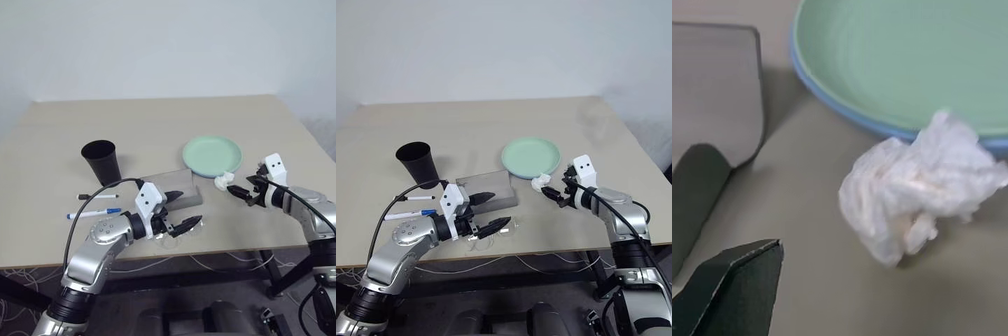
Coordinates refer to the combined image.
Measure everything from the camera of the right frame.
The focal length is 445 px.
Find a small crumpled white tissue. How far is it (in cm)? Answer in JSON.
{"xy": [919, 188], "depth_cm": 14.0}
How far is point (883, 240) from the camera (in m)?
0.15
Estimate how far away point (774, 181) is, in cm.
18.8
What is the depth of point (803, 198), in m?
0.18
